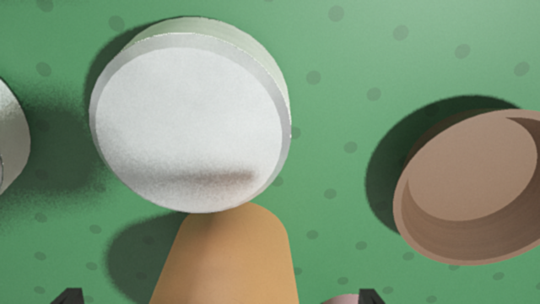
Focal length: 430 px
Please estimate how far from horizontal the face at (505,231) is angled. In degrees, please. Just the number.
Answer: 66
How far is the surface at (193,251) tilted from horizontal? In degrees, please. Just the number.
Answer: 86
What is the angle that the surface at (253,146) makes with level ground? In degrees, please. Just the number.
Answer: 0
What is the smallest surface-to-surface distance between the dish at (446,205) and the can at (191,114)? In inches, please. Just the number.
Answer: 2
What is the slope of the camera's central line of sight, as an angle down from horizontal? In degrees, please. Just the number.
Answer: 60
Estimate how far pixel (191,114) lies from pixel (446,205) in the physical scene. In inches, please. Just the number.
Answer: 6
